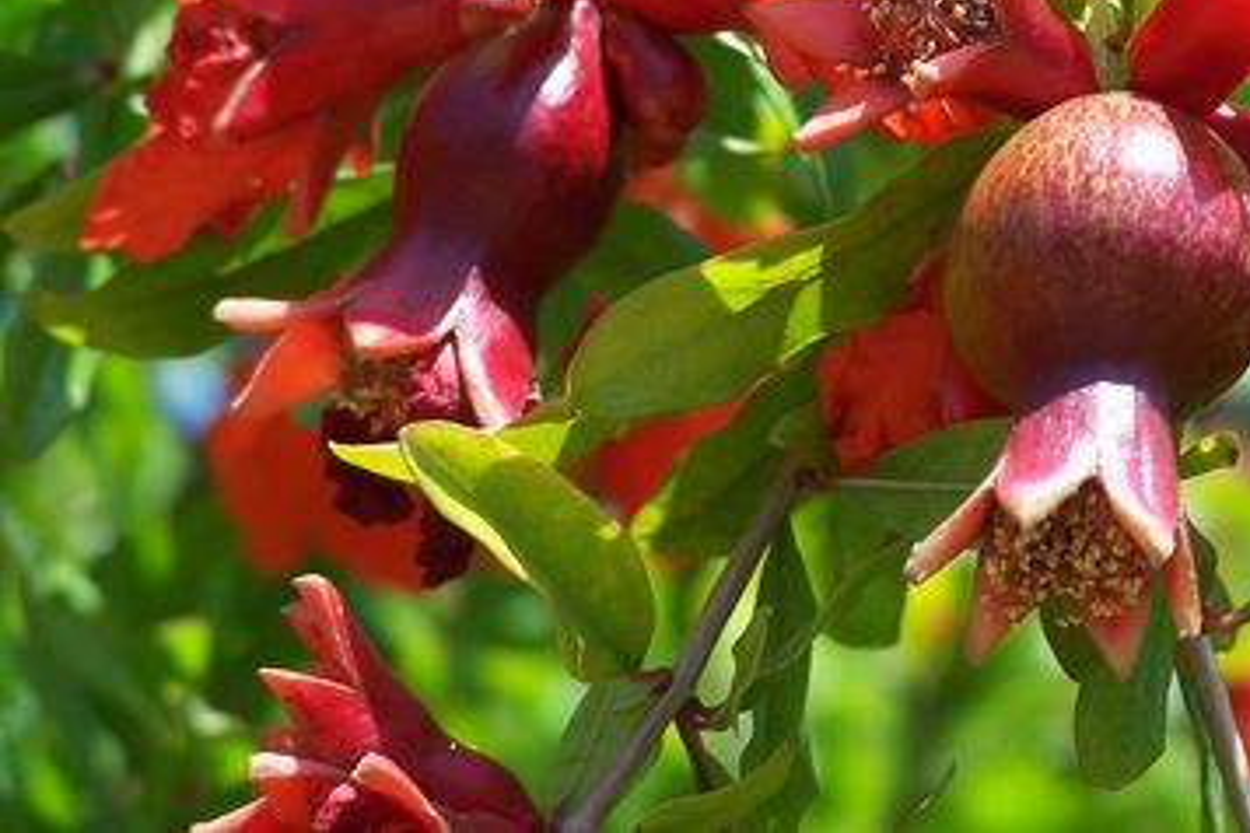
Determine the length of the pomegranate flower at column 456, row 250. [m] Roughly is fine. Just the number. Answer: 0.06
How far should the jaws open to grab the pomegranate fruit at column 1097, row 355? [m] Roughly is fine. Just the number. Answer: 0.03
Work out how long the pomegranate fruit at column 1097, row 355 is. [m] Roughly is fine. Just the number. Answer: 0.05
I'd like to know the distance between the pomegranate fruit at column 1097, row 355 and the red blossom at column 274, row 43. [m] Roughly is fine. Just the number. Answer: 0.13
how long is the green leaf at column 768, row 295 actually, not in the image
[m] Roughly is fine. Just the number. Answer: 0.05
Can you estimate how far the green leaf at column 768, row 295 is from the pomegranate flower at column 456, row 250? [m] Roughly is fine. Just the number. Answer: 0.04
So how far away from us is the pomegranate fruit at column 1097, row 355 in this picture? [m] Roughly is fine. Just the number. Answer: 0.48
